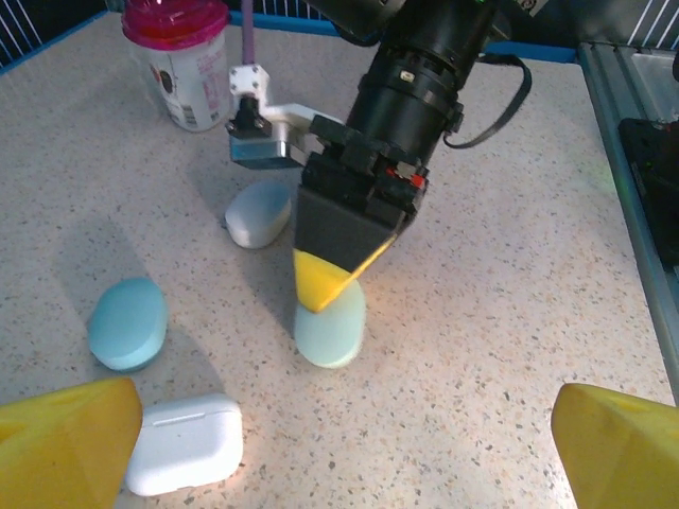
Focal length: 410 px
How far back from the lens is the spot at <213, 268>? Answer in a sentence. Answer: From the viewpoint of this photo, the spot at <213, 268> is 30.7cm away.
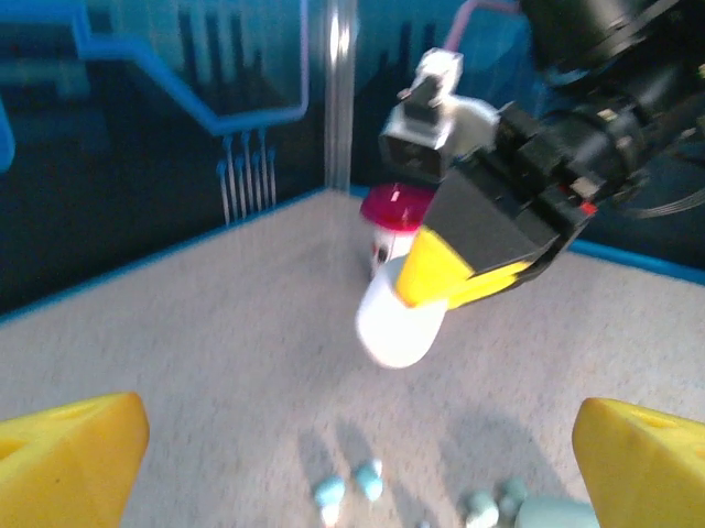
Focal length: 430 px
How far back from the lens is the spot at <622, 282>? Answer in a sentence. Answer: From the viewpoint of this photo, the spot at <622, 282> is 55.6cm away.
